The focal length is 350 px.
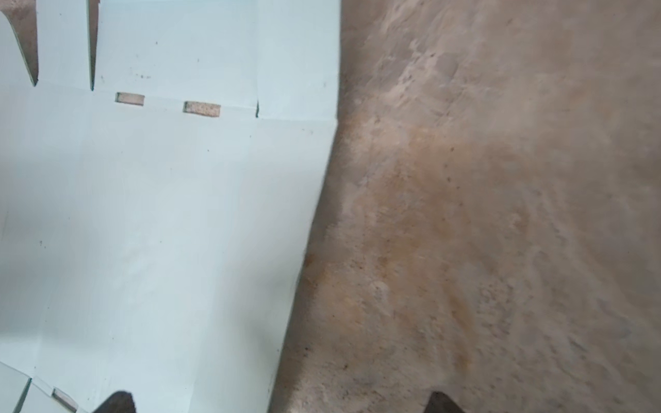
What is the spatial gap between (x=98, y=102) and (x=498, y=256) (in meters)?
0.18

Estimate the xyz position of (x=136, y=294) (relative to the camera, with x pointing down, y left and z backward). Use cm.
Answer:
(3.7, 8.8, -14.3)

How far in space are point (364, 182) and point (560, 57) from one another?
6.3cm

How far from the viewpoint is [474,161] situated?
0.381 ft

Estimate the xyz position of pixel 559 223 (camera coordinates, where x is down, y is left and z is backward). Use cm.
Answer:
(0.5, -6.2, -10.9)

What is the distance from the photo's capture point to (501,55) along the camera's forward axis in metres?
0.12

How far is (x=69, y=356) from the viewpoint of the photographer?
15.1 cm

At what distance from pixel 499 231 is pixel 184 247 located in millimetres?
114

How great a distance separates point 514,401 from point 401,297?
0.04 metres

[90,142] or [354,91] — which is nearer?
[354,91]

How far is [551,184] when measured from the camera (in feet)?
0.36

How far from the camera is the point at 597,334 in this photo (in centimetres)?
10.4

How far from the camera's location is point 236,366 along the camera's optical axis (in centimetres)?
12.6

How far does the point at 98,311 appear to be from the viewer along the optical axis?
14.8 centimetres

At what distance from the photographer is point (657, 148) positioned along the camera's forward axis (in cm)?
10.5

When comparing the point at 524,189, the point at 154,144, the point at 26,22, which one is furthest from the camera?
the point at 26,22

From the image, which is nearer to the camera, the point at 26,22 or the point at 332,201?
the point at 332,201

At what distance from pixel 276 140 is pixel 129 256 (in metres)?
0.09

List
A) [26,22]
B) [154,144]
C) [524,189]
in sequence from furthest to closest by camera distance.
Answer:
[26,22], [154,144], [524,189]

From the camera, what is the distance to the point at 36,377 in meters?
0.16

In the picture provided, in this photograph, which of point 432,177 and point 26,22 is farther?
point 26,22

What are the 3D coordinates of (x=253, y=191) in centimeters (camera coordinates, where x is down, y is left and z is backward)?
(-0.5, 3.1, -13.2)

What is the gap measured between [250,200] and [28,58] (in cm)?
18.2
